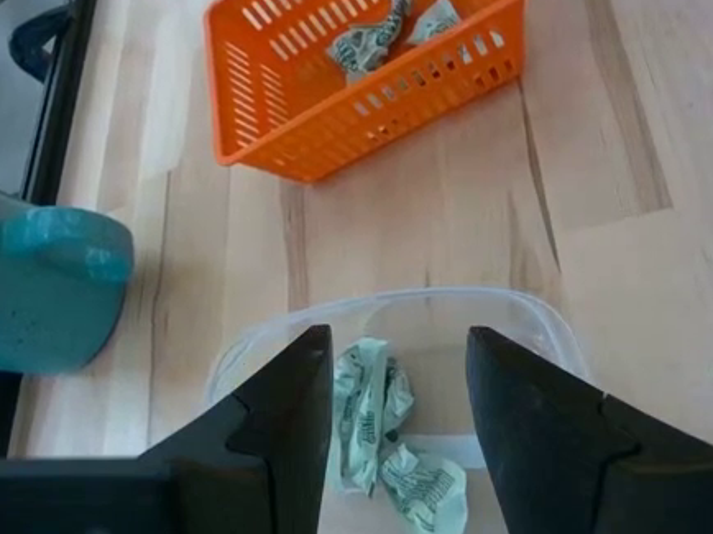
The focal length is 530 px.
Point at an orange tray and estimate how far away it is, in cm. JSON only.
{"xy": [365, 105], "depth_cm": 23.2}
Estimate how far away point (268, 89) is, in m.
0.30
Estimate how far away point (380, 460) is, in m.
0.20
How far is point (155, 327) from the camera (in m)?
0.32
